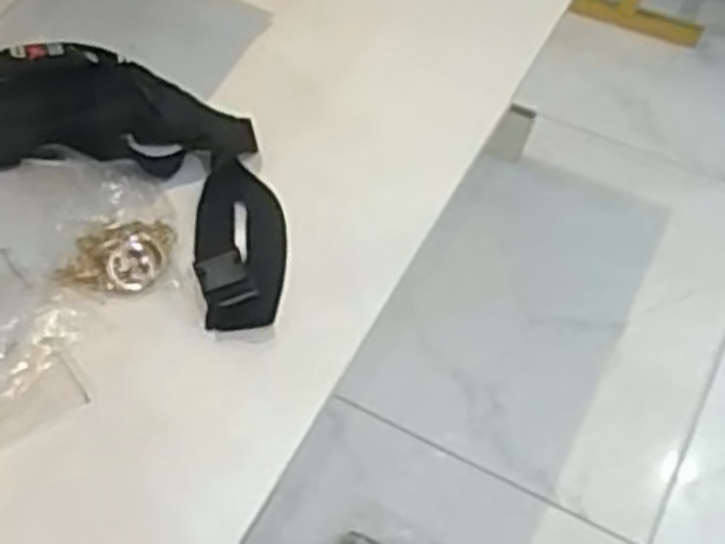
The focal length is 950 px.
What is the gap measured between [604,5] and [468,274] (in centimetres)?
62.5

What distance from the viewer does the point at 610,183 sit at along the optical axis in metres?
1.44

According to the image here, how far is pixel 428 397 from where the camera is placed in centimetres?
114.3

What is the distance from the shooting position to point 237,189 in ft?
2.94

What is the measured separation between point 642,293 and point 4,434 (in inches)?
34.60

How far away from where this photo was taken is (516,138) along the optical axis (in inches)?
56.18

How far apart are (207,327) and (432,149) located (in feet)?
1.01

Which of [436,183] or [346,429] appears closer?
[436,183]

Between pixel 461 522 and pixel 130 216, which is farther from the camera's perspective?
pixel 461 522

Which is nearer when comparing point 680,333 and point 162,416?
point 162,416

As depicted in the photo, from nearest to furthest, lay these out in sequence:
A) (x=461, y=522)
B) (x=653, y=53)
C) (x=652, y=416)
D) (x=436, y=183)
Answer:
(x=436, y=183) < (x=461, y=522) < (x=652, y=416) < (x=653, y=53)

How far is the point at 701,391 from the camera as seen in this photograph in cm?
124.0

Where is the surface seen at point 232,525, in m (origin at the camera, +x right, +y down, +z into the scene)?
(-0.098, 0.192, 0.700)

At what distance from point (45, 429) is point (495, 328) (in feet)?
2.19

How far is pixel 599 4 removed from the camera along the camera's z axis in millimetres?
1675

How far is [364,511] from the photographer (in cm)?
103.3

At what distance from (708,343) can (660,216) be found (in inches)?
8.23

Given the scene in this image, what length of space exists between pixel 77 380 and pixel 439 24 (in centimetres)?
61.6

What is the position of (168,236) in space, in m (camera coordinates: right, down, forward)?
(-0.176, -0.033, 0.846)

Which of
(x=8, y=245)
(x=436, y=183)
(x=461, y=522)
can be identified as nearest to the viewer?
(x=8, y=245)

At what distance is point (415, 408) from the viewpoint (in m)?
1.12

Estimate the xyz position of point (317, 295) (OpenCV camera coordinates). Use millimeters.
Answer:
(-43, 21, 841)

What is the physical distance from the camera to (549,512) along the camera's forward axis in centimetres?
109.0
